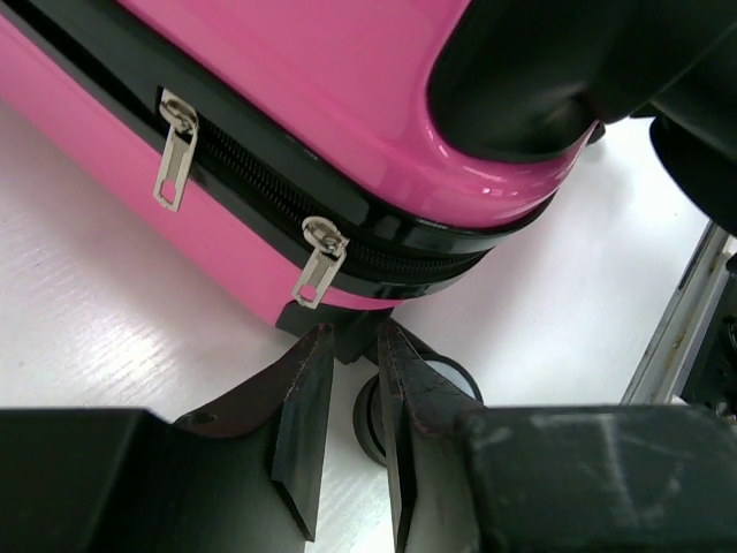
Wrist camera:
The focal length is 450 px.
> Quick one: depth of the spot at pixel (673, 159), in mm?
125 millimeters
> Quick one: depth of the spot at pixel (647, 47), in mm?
88 millimeters
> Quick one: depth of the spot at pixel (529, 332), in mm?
308 millimeters
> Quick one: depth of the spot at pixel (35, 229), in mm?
220 millimeters
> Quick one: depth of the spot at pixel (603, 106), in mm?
103 millimeters
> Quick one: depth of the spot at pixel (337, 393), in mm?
240 millimeters
